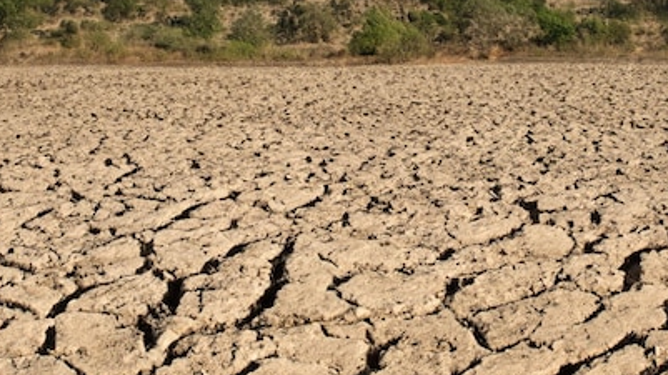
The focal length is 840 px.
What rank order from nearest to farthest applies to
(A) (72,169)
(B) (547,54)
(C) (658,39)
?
1. (A) (72,169)
2. (B) (547,54)
3. (C) (658,39)

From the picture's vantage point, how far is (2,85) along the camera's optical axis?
10815 mm

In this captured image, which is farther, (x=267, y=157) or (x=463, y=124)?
(x=463, y=124)

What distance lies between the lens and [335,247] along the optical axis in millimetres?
3664

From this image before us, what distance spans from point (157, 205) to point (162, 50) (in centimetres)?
1291

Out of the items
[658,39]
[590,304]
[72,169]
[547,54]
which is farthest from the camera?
[658,39]

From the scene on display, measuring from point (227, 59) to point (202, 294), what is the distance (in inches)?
514

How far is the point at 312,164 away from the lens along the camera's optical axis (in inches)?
213

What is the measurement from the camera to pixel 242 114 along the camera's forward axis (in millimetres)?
7974

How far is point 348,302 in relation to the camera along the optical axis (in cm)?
308

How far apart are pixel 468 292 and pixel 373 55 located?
1288 centimetres

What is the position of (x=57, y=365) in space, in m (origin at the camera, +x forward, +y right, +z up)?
(2.60, -0.86, -0.56)

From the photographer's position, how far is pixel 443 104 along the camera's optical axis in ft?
27.9

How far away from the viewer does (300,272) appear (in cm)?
336

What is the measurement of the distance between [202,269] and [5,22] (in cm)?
1614

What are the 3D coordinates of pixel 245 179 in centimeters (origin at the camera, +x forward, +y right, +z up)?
(498, -53, 5)

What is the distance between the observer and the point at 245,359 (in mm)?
2657

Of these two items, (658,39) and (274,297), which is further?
(658,39)

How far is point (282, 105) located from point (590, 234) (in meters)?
5.08

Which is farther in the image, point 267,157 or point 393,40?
point 393,40

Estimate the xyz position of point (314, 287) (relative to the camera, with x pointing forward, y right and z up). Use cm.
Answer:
(321, -8, -38)

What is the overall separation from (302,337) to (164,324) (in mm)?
490

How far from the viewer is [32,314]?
2.98 metres
